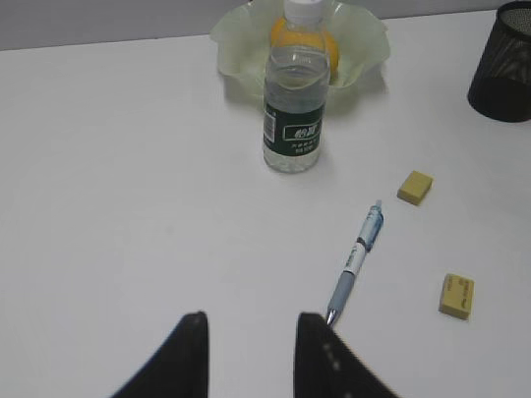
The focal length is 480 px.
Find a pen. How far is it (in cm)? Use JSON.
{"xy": [374, 221], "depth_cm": 44.5}
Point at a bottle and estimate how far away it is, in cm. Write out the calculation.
Pixel: (297, 66)
Edges: (265, 82), (326, 88)
Size in pixels = √((326 - 265)² + (88 - 82)²) = 61 px
Physical size ≈ 5.6 cm
Depth = focal length × physical size / size in pixels = 480 × 5.6 / 61 = 44.1 cm
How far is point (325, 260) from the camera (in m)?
0.426
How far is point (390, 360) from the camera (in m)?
0.365
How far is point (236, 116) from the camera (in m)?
0.566
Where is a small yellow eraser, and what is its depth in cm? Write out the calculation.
Pixel: (457, 294)
Edges: (453, 316), (460, 277)
Size in pixels = √((460 - 453)² + (316 - 277)²) = 40 px
Physical size ≈ 3.3 cm
Depth = focal length × physical size / size in pixels = 480 × 3.3 / 40 = 39.6 cm
